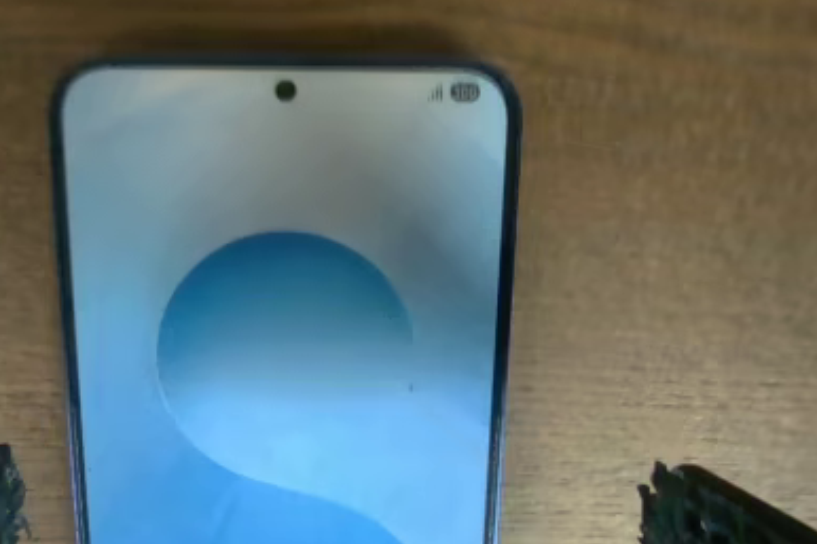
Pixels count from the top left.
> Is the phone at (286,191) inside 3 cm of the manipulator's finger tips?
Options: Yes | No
No
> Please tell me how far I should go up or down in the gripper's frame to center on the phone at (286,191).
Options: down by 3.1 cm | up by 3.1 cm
up by 3.1 cm
